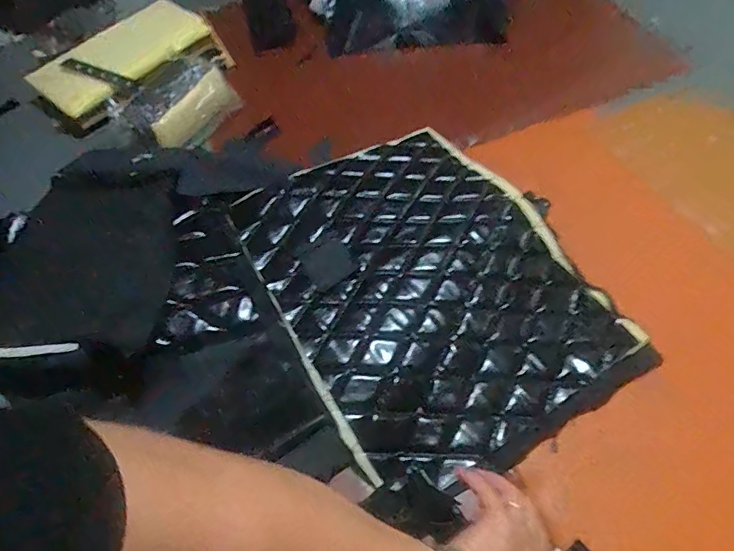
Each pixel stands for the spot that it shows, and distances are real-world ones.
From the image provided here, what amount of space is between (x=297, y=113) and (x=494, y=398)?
886 millimetres

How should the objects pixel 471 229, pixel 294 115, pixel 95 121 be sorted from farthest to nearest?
pixel 294 115 > pixel 95 121 > pixel 471 229

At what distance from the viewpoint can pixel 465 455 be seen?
22.49 inches

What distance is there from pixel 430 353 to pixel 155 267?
0.429 m

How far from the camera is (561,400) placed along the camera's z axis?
600mm

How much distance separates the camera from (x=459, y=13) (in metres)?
1.083

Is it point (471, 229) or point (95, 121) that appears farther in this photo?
point (95, 121)

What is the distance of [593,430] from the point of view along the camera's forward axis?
0.589 metres

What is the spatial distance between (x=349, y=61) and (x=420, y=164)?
40.1cm

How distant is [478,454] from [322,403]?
7.97 inches

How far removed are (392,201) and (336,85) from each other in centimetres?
46.7

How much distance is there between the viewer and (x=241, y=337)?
0.649m

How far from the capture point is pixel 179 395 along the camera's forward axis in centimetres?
59.8

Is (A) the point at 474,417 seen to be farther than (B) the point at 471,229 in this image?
No

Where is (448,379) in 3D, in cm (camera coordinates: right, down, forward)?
(10.7, 13.6, 61.0)

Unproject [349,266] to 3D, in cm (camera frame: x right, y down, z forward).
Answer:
(-2.7, -1.4, 69.3)

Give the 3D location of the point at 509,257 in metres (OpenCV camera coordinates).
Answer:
(0.214, -0.027, 0.702)

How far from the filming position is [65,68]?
0.903 meters

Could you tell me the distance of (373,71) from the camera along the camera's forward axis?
1075 millimetres

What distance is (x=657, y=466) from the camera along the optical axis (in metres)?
0.576

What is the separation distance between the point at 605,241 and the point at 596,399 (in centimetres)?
26.7

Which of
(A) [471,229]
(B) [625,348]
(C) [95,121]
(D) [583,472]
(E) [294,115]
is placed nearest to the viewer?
(D) [583,472]

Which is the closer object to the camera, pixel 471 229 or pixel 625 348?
pixel 625 348
